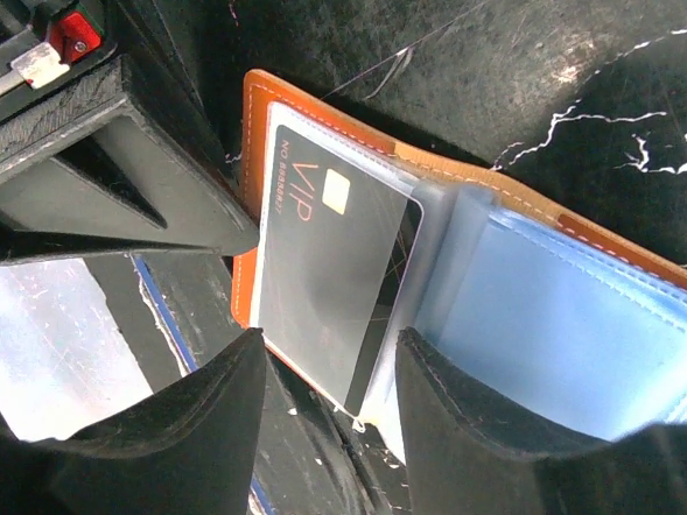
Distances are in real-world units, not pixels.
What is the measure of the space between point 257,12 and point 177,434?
0.407 ft

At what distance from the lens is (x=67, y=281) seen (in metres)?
0.312

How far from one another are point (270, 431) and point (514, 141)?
18.3cm

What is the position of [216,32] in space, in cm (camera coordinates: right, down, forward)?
(-4.0, -7.1, 16.1)

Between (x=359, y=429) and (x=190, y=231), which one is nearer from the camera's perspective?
(x=190, y=231)

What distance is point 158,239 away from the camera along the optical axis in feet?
0.509

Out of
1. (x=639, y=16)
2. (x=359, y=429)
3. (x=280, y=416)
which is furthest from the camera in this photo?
(x=280, y=416)

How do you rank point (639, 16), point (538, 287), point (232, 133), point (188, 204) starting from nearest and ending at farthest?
point (639, 16) → point (538, 287) → point (188, 204) → point (232, 133)

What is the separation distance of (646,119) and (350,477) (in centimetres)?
17.9

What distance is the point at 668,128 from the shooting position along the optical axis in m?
0.100

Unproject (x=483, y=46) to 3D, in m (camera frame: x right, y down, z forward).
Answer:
(0.031, -0.047, 0.115)

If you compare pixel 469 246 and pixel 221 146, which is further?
pixel 221 146

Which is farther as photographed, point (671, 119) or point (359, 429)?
point (359, 429)

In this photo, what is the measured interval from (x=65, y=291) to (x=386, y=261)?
0.263m

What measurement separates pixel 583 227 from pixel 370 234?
0.174ft

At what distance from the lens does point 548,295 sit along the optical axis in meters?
0.116

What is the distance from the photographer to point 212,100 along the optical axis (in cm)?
17.4

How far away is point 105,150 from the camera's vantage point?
12.6cm

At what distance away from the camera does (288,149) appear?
0.484ft

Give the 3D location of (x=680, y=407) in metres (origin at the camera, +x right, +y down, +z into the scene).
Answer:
(0.071, 0.032, 0.106)

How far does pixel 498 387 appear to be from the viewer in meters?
0.131

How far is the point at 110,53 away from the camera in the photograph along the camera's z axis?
0.115 metres

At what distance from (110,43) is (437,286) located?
9.9 cm
